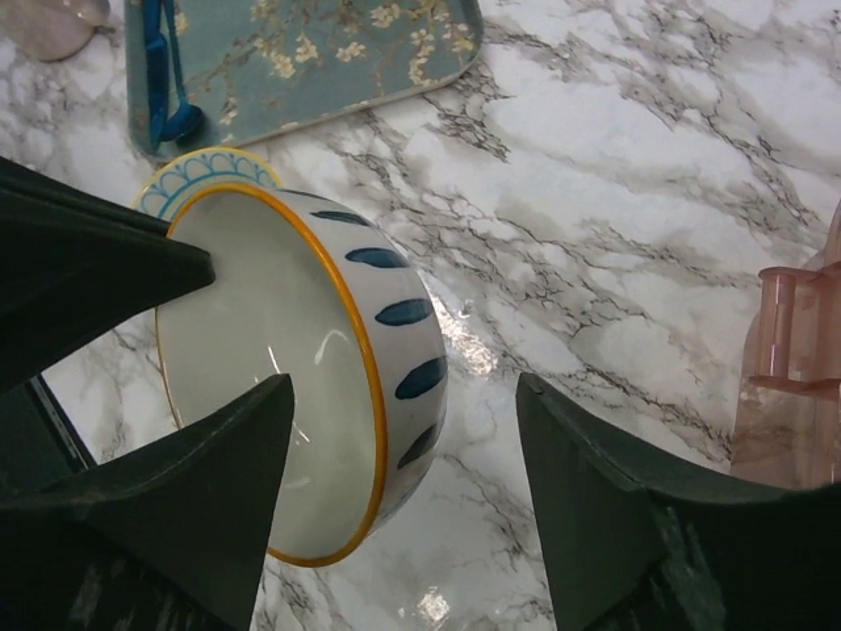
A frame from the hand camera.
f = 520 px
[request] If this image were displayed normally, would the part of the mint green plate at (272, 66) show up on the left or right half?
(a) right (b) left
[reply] (b) left
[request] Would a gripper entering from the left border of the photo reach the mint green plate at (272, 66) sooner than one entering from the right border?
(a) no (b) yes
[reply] (b) yes
